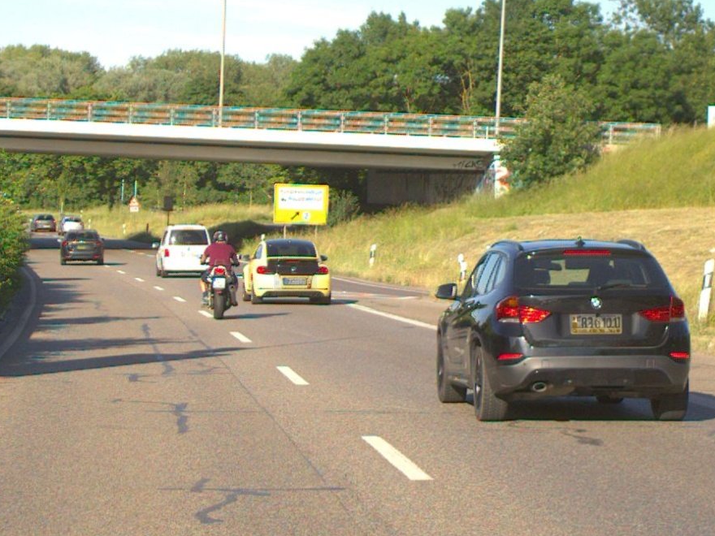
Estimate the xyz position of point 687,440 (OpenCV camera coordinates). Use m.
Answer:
(2.43, 1.27, 20.72)

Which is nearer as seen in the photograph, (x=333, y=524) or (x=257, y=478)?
(x=333, y=524)

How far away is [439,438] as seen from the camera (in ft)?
68.2

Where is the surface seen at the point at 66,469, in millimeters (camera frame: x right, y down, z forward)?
(-1894, 1305, 18066)

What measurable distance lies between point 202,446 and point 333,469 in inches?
90.9

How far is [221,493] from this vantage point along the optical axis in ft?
54.1

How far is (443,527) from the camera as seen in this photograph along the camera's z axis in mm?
14696

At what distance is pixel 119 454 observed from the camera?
63.8ft

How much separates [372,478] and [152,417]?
19.6 ft

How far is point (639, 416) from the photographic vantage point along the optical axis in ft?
78.7

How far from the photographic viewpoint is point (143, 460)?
18.9 metres

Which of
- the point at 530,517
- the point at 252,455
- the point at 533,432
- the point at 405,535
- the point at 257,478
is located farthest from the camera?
the point at 533,432

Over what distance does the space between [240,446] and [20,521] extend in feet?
18.4

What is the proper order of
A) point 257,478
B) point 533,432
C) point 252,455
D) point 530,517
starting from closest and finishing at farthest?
point 530,517, point 257,478, point 252,455, point 533,432

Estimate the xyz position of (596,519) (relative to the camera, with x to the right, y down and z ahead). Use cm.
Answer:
(130, 135, 1517)

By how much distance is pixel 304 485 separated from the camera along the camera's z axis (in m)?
17.1

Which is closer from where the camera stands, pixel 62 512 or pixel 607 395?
pixel 62 512

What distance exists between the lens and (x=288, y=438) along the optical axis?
20.8 meters

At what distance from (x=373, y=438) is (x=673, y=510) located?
574 centimetres

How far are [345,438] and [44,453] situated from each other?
2.54m

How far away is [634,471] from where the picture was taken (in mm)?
18327

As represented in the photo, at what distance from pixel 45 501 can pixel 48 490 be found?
2.19 ft
